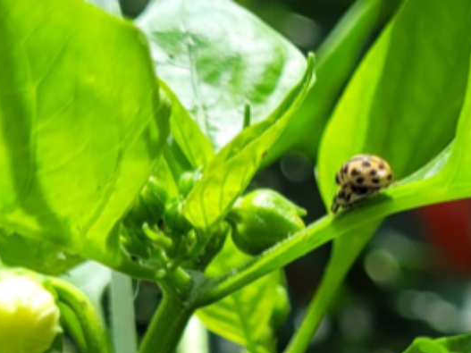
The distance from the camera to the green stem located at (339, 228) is 0.143 m.
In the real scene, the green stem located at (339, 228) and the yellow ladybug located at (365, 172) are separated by 0.010 m, point to point.
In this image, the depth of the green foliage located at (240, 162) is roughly 0.136 m.
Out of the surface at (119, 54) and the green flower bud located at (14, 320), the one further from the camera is the green flower bud located at (14, 320).
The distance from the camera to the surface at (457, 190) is 0.138 m.
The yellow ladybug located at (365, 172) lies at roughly 0.150 m from the camera.
